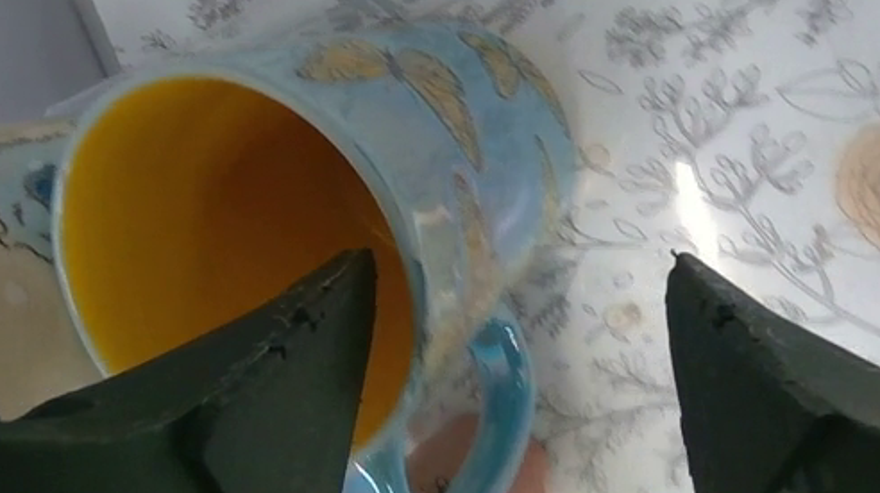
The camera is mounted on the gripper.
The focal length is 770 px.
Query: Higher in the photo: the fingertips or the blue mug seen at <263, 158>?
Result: the blue mug seen at <263, 158>
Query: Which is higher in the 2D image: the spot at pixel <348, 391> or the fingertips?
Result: the fingertips
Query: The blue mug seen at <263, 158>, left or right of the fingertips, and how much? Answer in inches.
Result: 2.5 in left
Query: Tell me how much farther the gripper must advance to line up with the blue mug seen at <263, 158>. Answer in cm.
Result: approx. 4.5 cm
